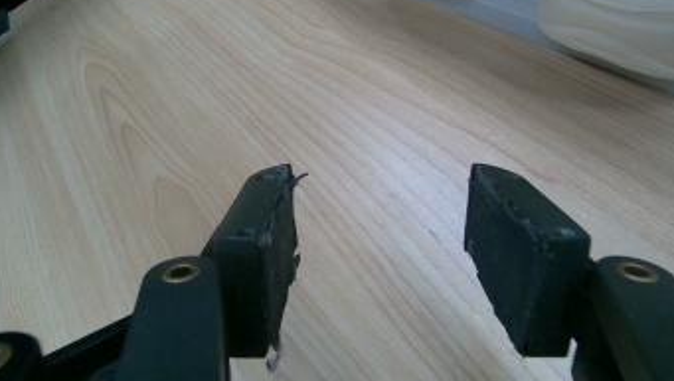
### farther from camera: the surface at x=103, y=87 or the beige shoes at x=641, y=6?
surface at x=103, y=87

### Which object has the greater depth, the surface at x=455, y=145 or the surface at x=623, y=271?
surface at x=455, y=145

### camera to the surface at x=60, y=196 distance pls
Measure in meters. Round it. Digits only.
0.25

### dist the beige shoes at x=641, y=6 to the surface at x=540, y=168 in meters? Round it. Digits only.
0.06

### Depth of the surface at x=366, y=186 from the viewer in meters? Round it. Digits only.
0.19

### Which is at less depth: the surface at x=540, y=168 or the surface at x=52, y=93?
surface at x=540, y=168

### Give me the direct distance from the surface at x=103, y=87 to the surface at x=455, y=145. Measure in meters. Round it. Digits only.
0.24

